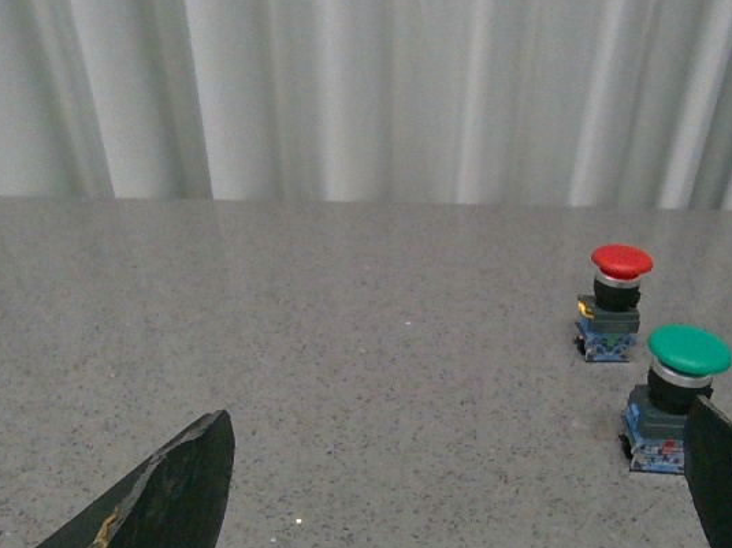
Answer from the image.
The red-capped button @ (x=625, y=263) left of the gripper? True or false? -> False
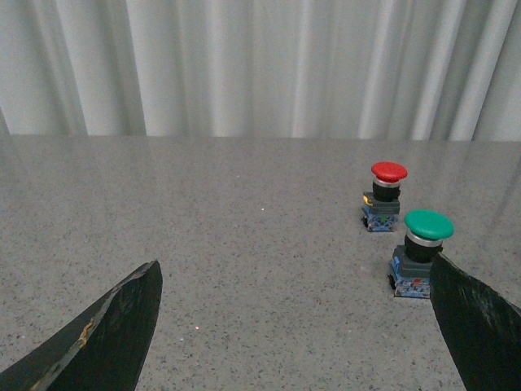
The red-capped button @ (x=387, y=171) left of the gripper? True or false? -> False
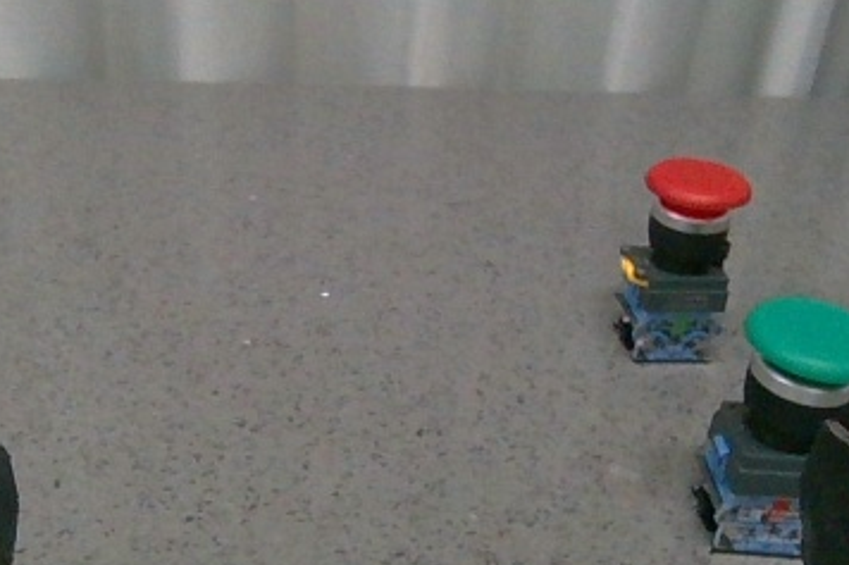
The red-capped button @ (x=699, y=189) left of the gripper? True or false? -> False
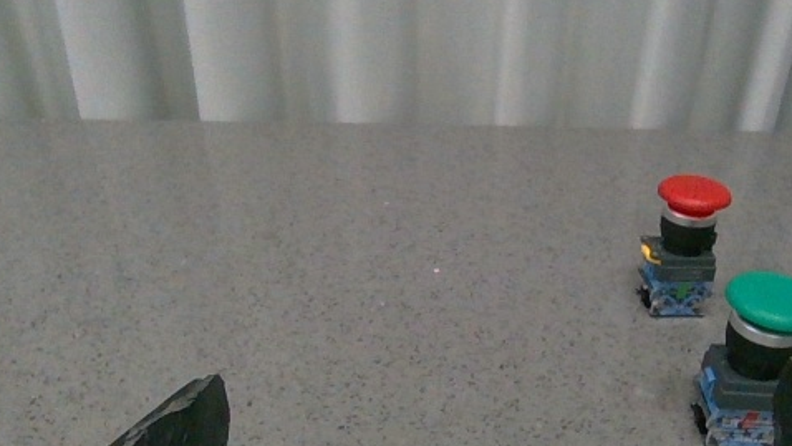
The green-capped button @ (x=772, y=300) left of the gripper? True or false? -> False
